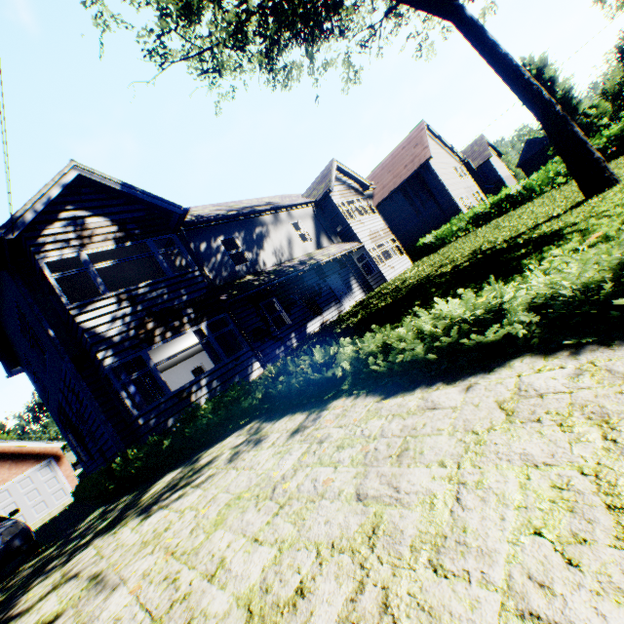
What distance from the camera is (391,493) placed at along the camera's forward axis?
2.21 metres

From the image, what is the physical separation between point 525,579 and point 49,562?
7556 mm

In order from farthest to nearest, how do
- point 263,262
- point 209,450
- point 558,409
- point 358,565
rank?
1. point 263,262
2. point 209,450
3. point 558,409
4. point 358,565

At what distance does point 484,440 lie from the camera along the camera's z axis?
7.28 feet

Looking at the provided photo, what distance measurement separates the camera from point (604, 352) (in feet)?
7.95

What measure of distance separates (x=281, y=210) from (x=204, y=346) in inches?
381

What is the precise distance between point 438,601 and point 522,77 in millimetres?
12957

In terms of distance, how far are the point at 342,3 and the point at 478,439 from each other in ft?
51.6

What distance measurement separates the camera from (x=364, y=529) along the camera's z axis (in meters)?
2.03

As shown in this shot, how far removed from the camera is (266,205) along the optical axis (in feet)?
61.5

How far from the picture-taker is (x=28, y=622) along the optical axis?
326 cm

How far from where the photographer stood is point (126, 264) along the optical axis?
1845cm

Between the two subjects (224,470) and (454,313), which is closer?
(454,313)

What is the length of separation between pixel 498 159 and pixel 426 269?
54007 mm

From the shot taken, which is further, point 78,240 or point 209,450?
point 78,240

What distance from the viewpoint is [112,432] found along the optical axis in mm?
8758

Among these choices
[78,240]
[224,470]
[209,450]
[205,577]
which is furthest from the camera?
[78,240]

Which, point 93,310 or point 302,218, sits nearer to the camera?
point 93,310

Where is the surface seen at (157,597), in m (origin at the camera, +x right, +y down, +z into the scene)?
(-1.25, 2.30, 2.51)

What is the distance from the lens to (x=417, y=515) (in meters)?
1.91

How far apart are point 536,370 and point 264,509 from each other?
8.94 feet

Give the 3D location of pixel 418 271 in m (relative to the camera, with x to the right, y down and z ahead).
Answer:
(5.18, -1.96, 15.14)

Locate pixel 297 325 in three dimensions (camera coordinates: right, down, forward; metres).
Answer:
(-0.67, 0.62, 14.77)
